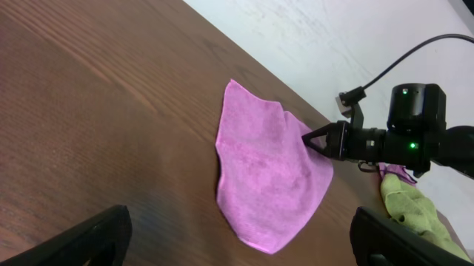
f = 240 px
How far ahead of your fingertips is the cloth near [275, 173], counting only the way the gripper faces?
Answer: 23.8 cm
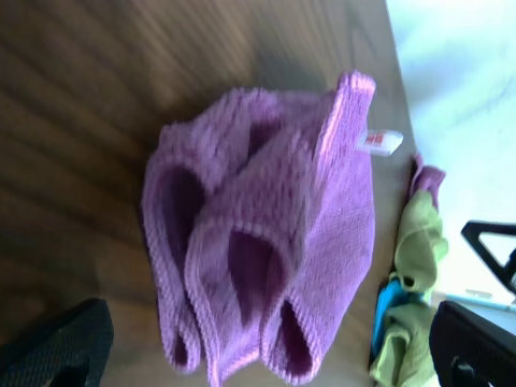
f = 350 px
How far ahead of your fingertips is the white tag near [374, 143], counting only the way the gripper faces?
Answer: 9.3 cm
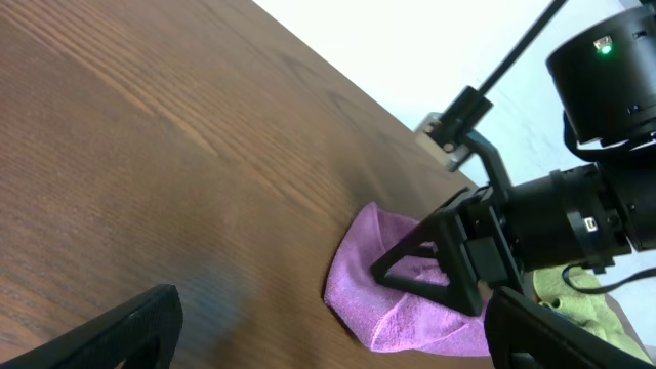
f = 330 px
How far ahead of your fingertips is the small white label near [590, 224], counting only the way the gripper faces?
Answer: 8.2 cm
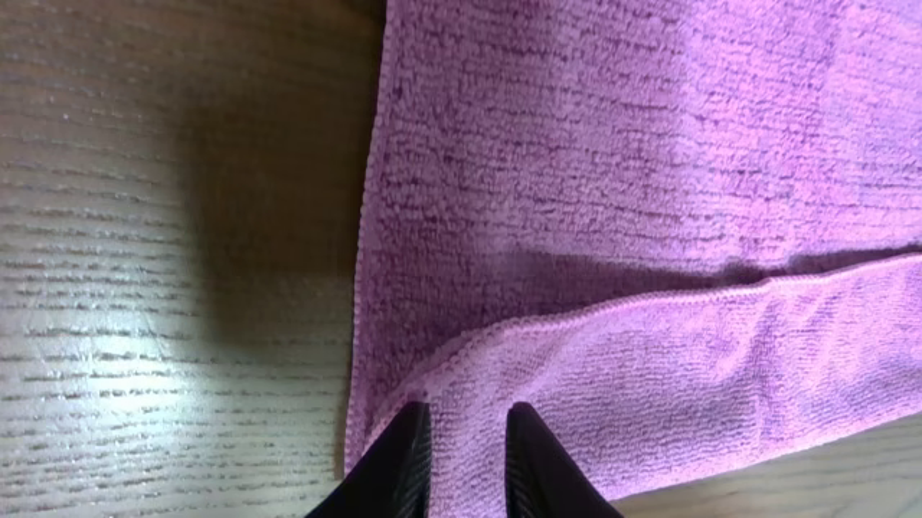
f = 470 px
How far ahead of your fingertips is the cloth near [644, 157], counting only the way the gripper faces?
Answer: 6.9 cm
